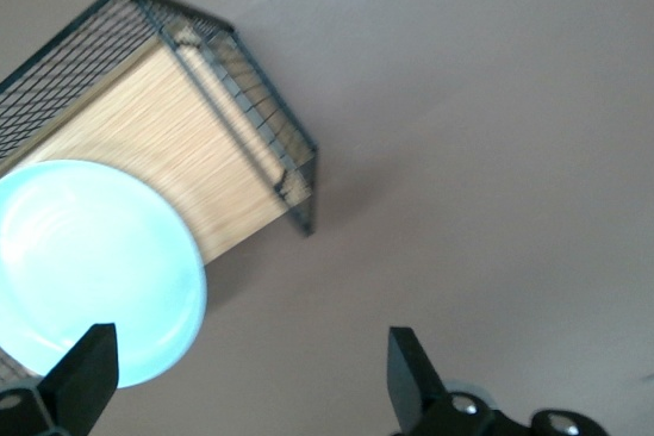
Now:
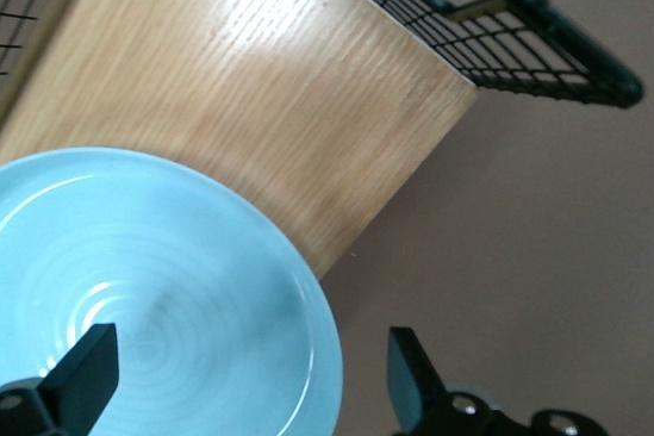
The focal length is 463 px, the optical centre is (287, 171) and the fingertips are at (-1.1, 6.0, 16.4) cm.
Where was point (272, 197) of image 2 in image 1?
[192, 214]
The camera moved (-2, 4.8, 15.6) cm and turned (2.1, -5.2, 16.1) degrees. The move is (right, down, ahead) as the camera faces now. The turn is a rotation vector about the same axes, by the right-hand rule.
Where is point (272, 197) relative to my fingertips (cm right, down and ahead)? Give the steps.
Same point in image 1: (192, 214)
Lens distortion: small
With the camera's turn undone = (192, 214) rotated by (-2.1, 5.2, -16.1) degrees = (252, 249)
Parallax in y = 249 - 197 = 52 px
Pixels from centre = 249 - 171 = 78 px
Depth = (focal length × move down - pixels from centre × move ahead) / parallax = (463 × 4.8 - 78 × 15.6) / 52 = (2222.4 - 1216.8) / 52 = 1005.6 / 52 = 19.3 cm
Right of the camera = (x - centre x) × depth / focal length = (272 - 287) × 19.3 / 463 = -0.6 cm
Down from the camera = (y - centre y) × depth / focal length = (197 - 171) × 19.3 / 463 = 1.1 cm
Offset = (right, down, depth) - fingertips = (-0.6, 1.1, 19.3) - (-1.1, 6.0, 16.4) = (0.5, -4.9, 2.9) cm
Would the fingertips close on that exact spot? no
